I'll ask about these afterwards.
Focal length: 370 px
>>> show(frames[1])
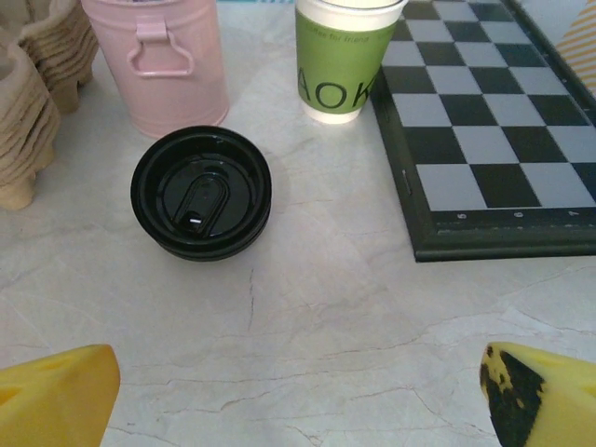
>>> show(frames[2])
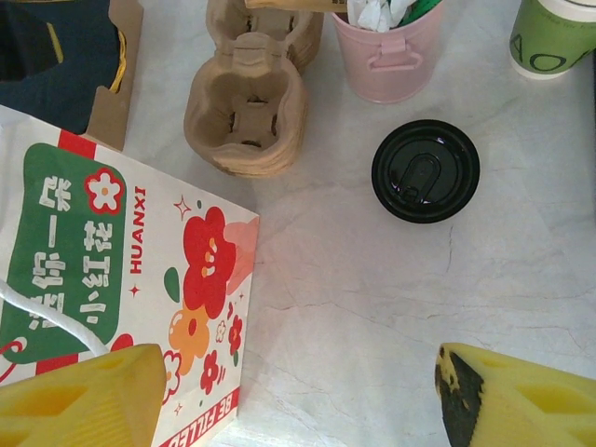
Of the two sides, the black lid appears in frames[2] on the right.
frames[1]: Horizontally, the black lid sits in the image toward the left.
